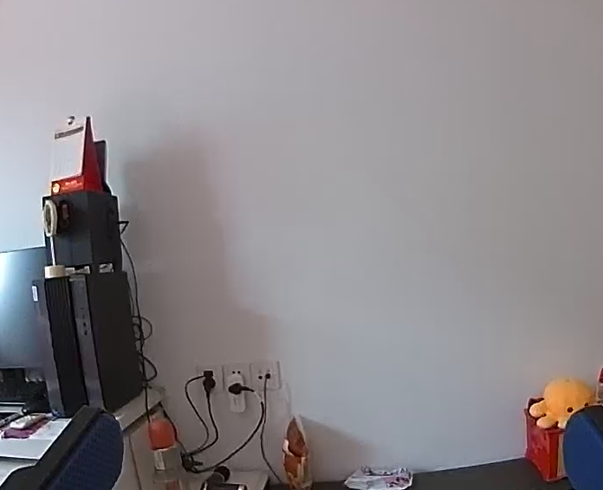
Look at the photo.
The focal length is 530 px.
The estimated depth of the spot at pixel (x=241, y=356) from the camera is 1.56 m.
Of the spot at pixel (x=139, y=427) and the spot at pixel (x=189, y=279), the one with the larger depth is the spot at pixel (x=189, y=279).
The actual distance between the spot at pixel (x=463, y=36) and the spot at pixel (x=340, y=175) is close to 0.60 m.
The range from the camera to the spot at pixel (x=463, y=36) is 1.55 m.
